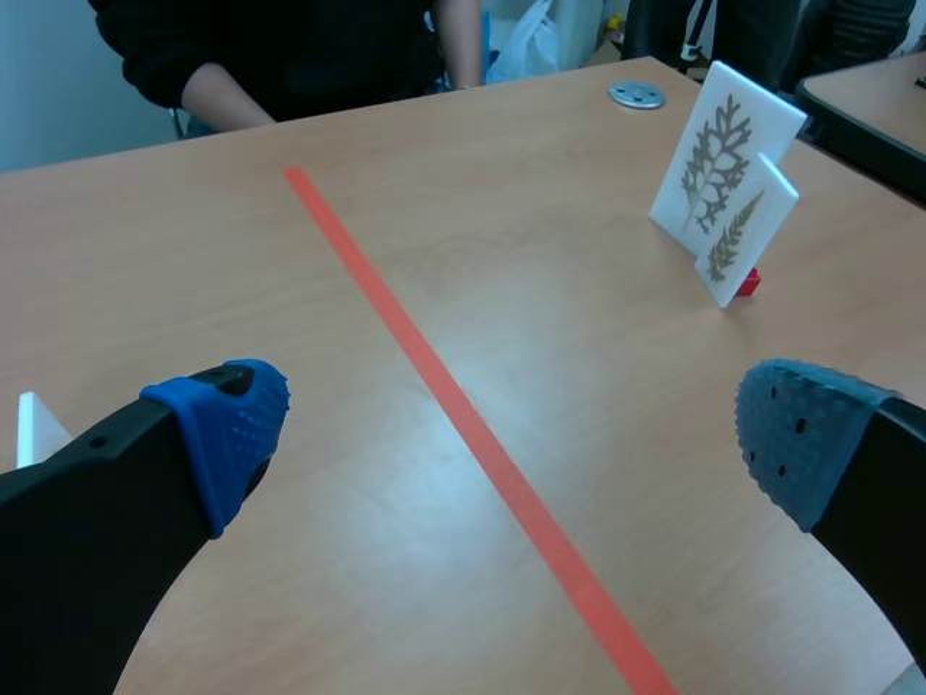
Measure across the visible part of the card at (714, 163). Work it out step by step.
Actual span ≈ 14.3 cm
Edges: (671, 235), (761, 88)
Span in pixels = √((761 − 671)² + (235 − 88)²) = 172 px
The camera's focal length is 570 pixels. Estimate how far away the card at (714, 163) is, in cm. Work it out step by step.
Depth = focal length × actual span ÷ span in pixels = 570 × 14.3 ÷ 172 = 47.4 cm
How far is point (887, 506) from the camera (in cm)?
8.1
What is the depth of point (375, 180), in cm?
55.3
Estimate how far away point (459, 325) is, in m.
0.437
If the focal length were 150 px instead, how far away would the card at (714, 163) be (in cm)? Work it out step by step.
Depth = focal length × actual span ÷ span in pixels = 150 × 14.3 ÷ 172 = 12.5 cm
